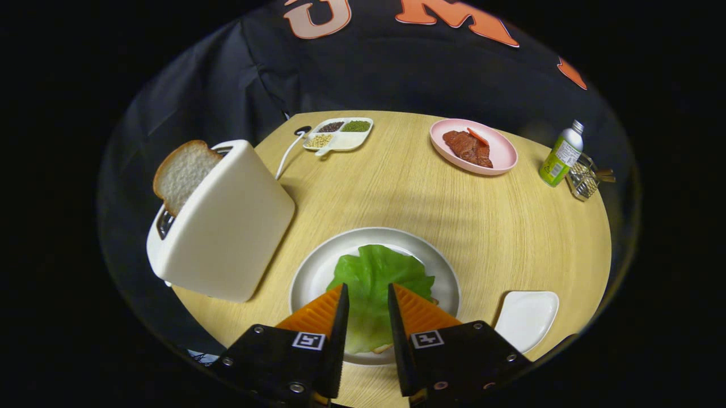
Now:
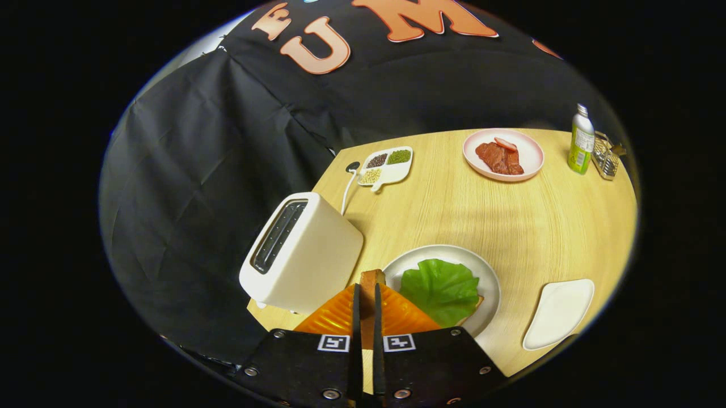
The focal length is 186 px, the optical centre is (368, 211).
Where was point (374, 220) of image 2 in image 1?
[312, 188]
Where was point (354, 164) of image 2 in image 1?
[305, 128]
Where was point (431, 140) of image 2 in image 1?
[396, 118]
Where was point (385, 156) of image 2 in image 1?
[341, 124]
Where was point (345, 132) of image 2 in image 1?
[307, 99]
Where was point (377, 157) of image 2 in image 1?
[332, 124]
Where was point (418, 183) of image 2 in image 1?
[371, 156]
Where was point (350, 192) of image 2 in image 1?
[291, 154]
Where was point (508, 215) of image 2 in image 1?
[471, 207]
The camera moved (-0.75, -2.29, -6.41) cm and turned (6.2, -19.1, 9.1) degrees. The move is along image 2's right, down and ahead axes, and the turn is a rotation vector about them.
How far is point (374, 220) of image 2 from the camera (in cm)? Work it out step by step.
In image 1: (312, 188)
Lens distortion: small
With the camera's turn undone = (312, 188) rotated by (-6.2, 19.1, -9.1) degrees = (374, 213)
Shift in y = 213 - 220 = -7 px, too small to triangulate
Depth by eye ≈ 41.1 cm
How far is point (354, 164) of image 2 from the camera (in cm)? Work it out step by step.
In image 1: (305, 128)
Lens distortion: too large to triangulate
Depth by eye ≈ 62.0 cm
